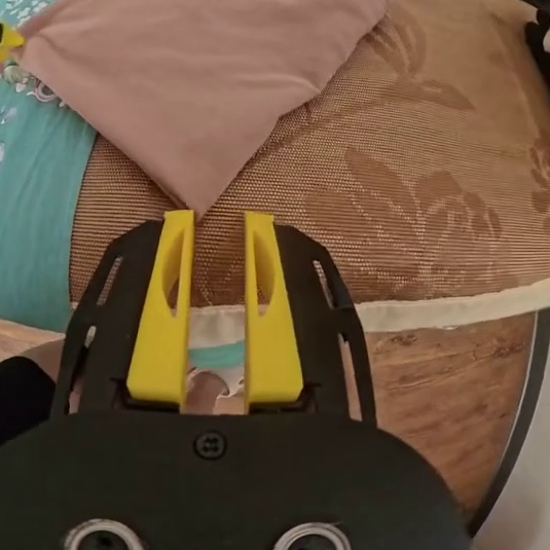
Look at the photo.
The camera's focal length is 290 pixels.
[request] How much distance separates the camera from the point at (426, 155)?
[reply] Roughly 24.6 cm.
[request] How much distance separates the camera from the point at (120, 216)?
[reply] Roughly 19.2 cm.
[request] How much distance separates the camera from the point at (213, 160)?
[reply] Roughly 20.9 cm.
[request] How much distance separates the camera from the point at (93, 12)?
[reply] Roughly 17.8 cm.
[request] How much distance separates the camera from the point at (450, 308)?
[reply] Roughly 25.8 cm.
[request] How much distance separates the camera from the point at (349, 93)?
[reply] Roughly 23.7 cm.
